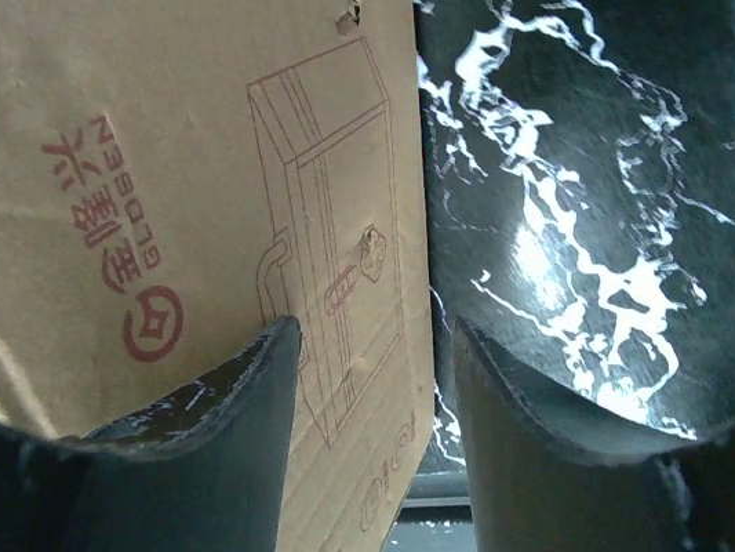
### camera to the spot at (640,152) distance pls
195 mm

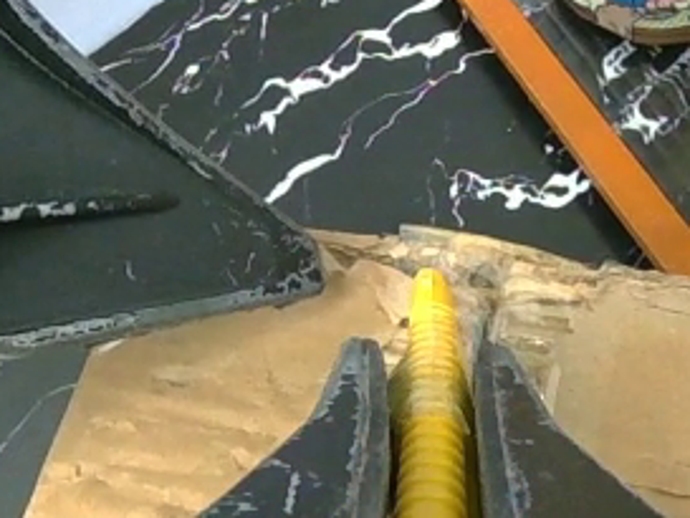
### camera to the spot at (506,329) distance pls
218 mm

